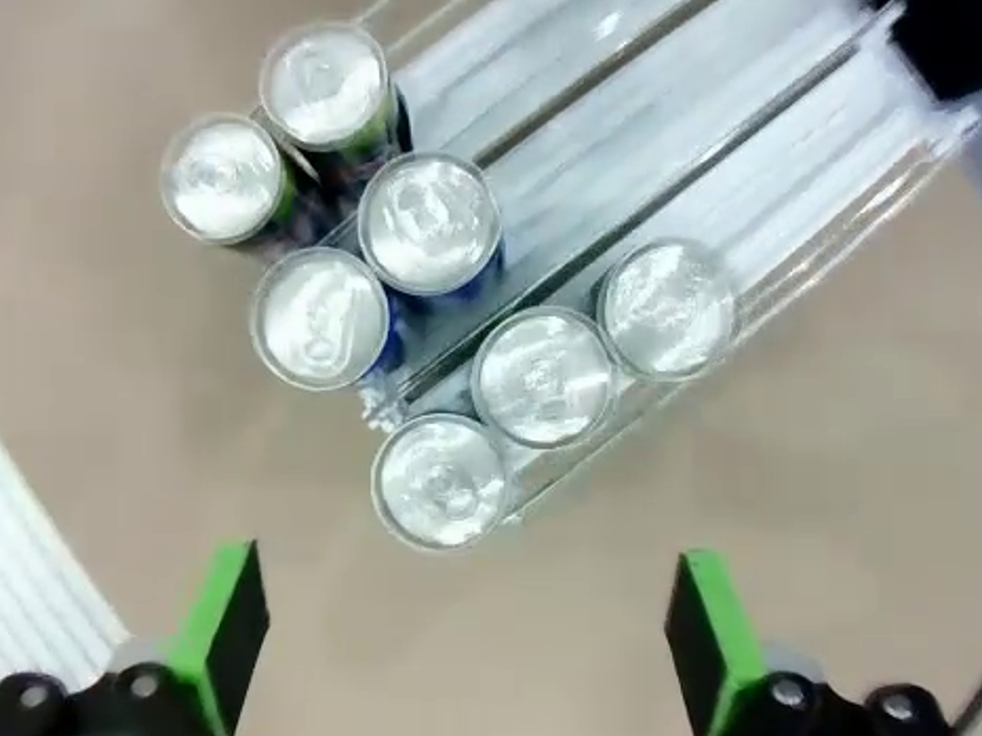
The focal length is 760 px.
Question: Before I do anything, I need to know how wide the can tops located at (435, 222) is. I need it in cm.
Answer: Probably around 5.2 centimetres.

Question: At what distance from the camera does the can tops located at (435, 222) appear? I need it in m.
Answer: Somewhere near 0.270 metres.

